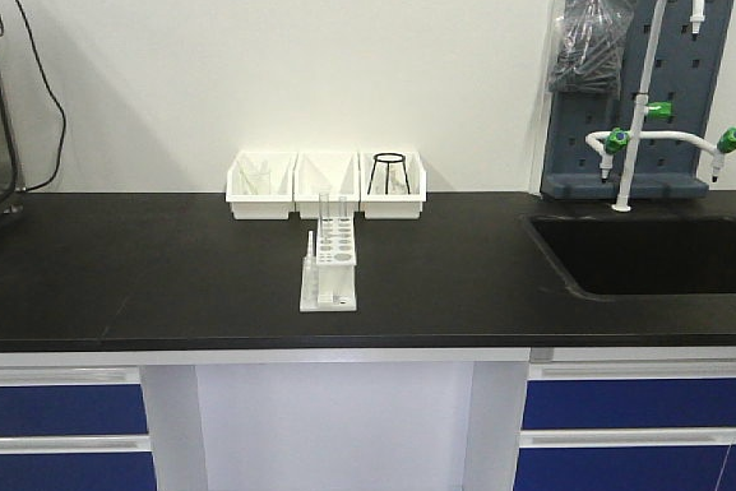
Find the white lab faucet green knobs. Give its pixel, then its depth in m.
(605, 148), 1.338 m
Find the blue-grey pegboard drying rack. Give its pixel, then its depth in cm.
(685, 64), 154.9 cm
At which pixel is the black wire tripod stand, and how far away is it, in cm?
(388, 162), 162.9 cm
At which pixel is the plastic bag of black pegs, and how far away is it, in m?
(595, 14), 1.492 m
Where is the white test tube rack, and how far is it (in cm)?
(329, 271), 109.2 cm
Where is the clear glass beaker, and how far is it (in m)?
(254, 177), 1.626 m
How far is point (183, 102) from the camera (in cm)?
160.9
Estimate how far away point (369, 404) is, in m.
1.532
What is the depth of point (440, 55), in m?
1.554
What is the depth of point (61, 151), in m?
1.651
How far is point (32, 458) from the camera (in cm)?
116.2
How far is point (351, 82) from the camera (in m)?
1.570
